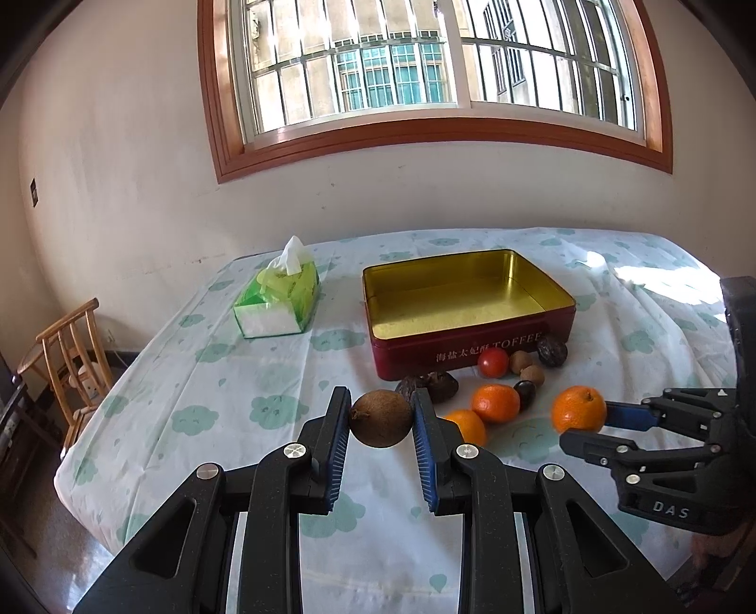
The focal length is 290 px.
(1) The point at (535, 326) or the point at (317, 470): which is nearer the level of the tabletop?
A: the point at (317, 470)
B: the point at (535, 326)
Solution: B
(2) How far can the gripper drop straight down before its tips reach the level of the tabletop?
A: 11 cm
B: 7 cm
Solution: A
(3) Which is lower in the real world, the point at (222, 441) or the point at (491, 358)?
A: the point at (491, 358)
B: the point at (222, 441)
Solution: B
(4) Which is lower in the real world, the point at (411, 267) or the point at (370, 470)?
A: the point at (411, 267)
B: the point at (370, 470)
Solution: B
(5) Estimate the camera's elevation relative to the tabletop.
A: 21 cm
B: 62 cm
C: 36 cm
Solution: A
